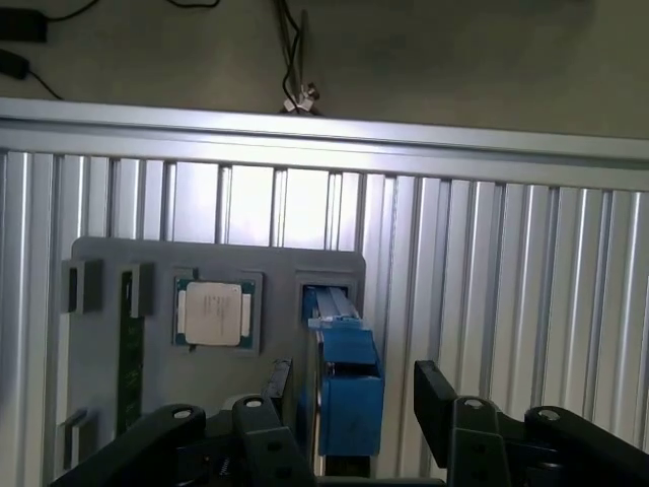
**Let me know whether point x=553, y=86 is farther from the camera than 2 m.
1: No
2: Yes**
1

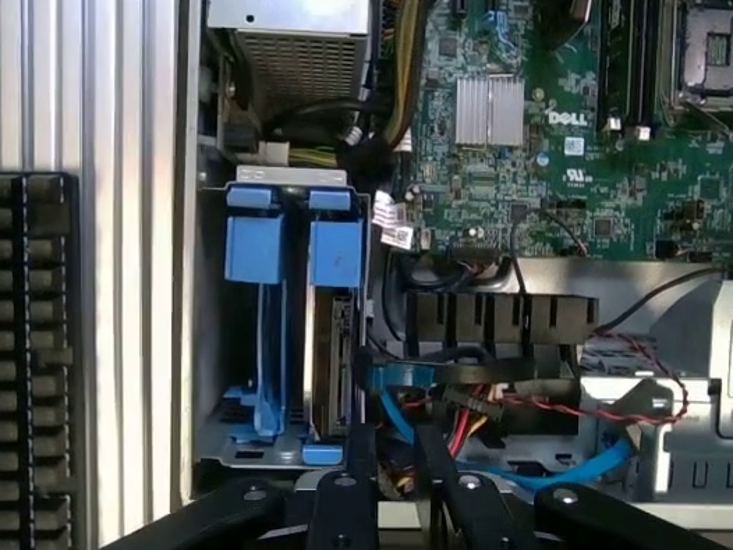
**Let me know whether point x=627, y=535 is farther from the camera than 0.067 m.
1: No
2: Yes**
2

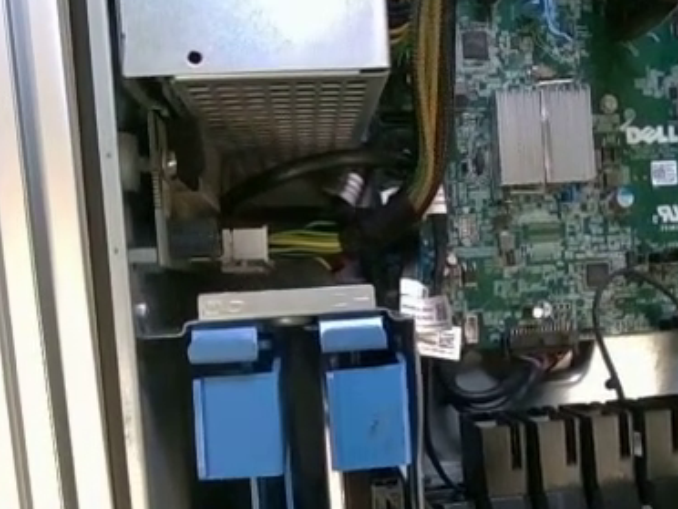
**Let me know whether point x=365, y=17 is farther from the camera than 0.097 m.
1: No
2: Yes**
2

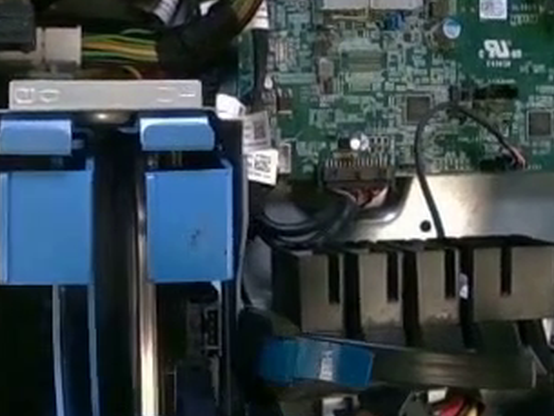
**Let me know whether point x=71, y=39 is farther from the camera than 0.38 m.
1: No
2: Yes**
1

